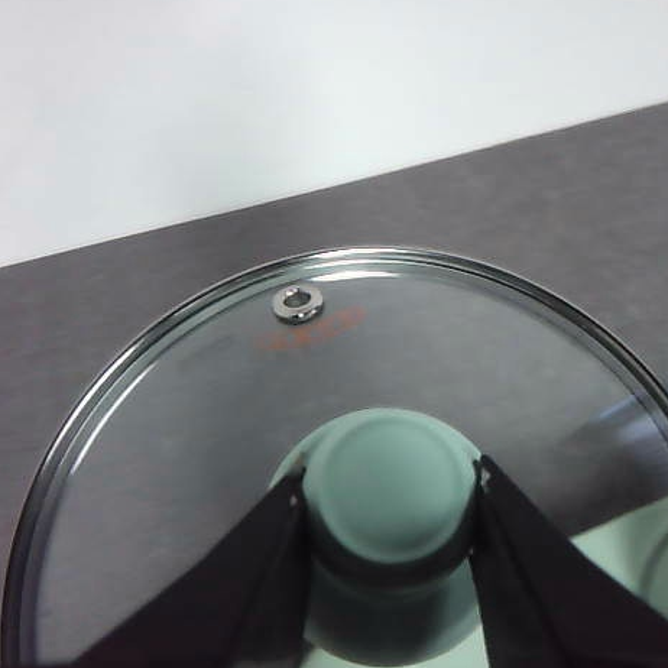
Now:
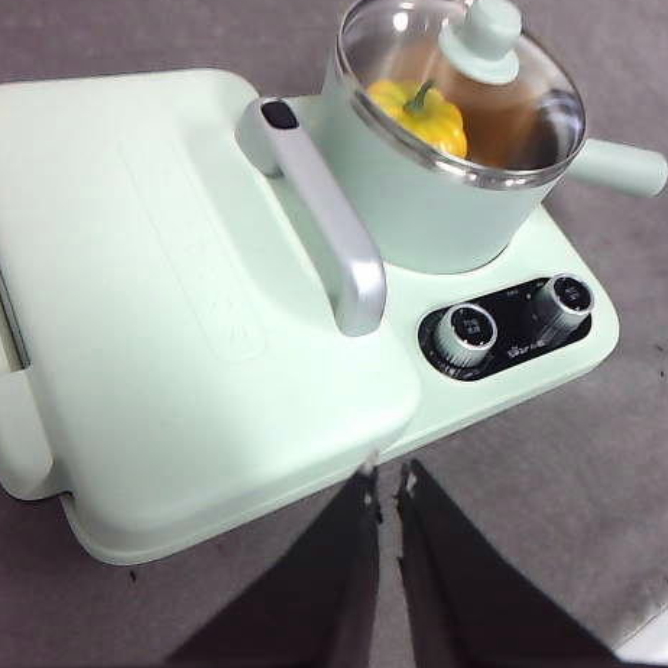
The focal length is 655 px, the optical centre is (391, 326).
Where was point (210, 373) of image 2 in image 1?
out of view
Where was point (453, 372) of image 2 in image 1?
out of view
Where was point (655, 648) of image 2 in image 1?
out of view
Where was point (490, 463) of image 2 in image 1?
out of view
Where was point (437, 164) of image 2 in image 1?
out of view
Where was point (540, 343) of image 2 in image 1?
out of view
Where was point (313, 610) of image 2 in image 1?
on the gripper
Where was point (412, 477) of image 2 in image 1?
on the gripper
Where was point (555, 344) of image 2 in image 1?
out of view
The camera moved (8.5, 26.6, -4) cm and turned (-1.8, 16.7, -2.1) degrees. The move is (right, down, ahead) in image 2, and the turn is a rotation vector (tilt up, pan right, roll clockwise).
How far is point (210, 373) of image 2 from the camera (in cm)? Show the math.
In image 1: out of view, so can't triangulate
Depth ≈ 29.8 cm
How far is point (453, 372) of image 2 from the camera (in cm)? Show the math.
In image 1: out of view, so can't triangulate
Depth ≈ 37.5 cm
